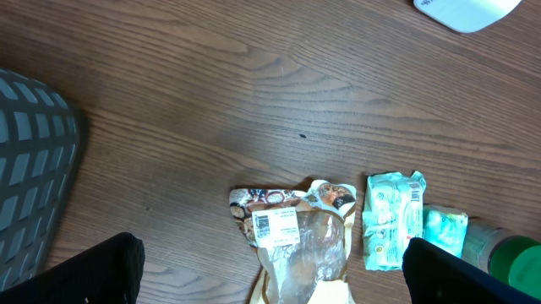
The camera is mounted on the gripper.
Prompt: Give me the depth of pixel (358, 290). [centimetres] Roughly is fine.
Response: 37 centimetres or so.

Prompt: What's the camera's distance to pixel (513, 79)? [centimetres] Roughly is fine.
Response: Maybe 35 centimetres.

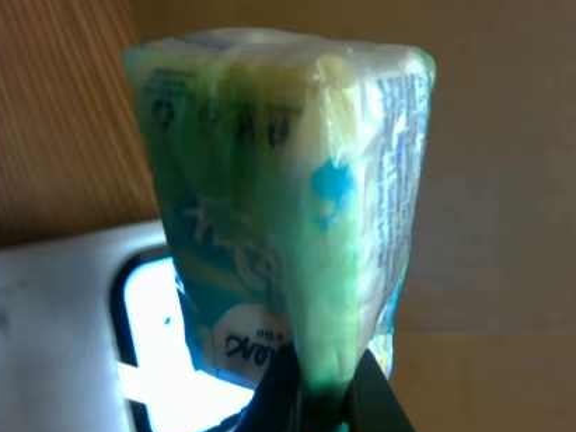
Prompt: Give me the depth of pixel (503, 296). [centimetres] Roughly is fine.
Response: 21 centimetres or so.

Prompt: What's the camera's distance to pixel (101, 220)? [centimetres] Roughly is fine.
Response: Maybe 22 centimetres.

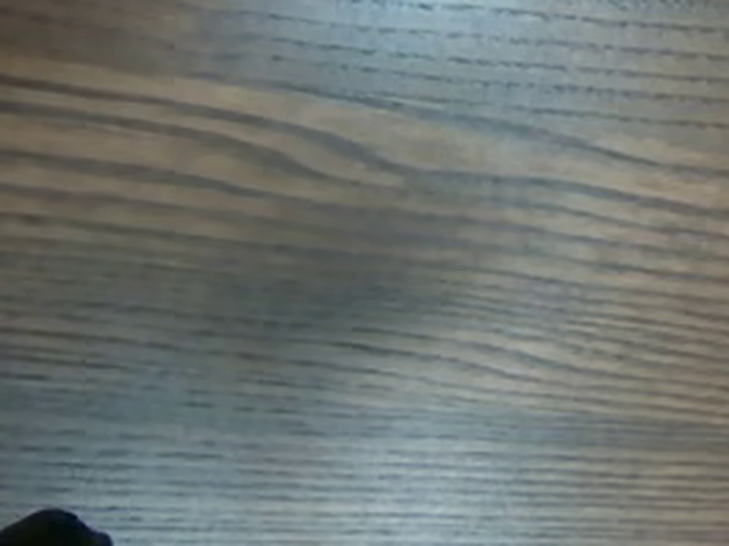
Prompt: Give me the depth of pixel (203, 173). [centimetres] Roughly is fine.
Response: 20 centimetres or so.

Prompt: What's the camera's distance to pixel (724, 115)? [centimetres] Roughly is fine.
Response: Maybe 20 centimetres.

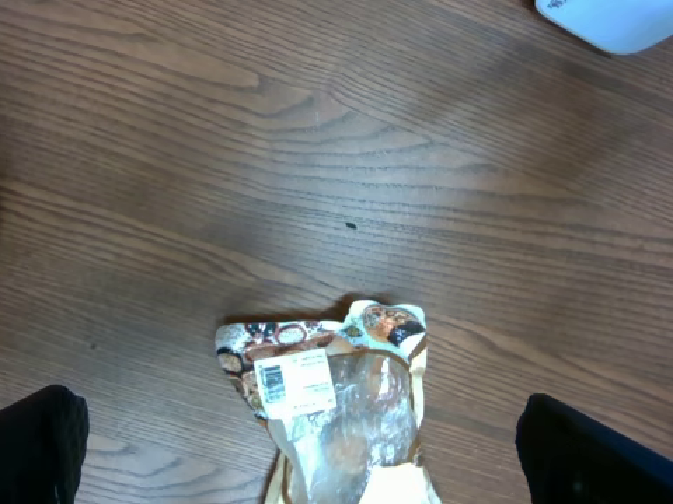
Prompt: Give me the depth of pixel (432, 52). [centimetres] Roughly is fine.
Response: 33 centimetres or so.

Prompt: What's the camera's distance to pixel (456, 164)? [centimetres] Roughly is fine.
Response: Maybe 35 centimetres.

